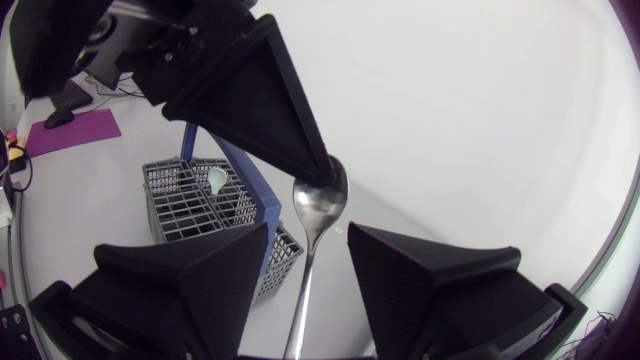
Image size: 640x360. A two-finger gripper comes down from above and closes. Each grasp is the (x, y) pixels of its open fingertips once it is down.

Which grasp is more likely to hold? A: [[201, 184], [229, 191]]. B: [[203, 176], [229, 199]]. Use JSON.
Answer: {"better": "A", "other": "blocked"}

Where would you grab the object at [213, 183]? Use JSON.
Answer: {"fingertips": [[202, 185], [228, 190]]}

